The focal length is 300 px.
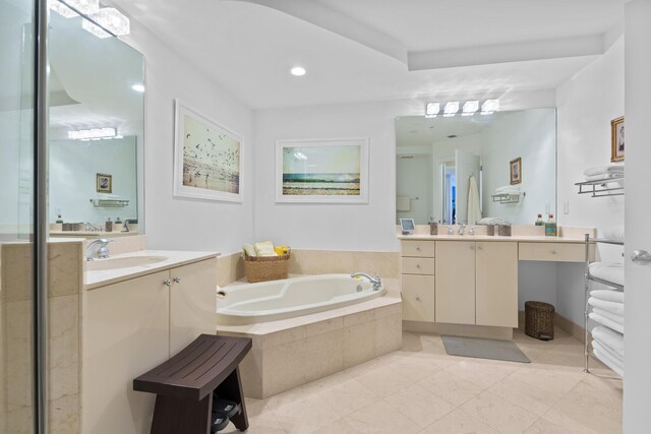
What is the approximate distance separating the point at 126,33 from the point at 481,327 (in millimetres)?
3300

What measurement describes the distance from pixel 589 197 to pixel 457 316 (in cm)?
138

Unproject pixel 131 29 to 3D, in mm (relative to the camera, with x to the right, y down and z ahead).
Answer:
(-1148, -1109, 1779)

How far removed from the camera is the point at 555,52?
7.32 feet

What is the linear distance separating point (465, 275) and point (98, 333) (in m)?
2.48

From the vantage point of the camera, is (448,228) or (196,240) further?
(448,228)

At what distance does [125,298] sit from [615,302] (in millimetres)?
2492

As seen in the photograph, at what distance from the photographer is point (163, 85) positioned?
2021mm

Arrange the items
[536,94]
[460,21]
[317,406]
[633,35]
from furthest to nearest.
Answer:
1. [536,94]
2. [460,21]
3. [317,406]
4. [633,35]

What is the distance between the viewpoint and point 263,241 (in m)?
3.33

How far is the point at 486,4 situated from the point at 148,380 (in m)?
2.61

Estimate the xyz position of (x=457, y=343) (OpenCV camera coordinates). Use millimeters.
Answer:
(1097, 1050, 2500)

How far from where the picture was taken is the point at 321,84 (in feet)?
8.88

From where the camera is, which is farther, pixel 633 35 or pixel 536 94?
pixel 536 94

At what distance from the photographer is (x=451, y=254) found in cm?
256

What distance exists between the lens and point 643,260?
3.33ft

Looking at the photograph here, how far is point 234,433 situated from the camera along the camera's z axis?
147 centimetres

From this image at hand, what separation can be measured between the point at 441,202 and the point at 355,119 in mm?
1241

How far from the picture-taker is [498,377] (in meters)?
1.97

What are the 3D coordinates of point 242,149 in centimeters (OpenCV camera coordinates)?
(-84, -68, 304)

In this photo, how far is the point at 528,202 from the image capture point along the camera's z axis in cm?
285

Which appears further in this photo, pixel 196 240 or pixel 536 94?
pixel 536 94

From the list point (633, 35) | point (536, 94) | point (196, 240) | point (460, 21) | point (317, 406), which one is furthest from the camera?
point (536, 94)
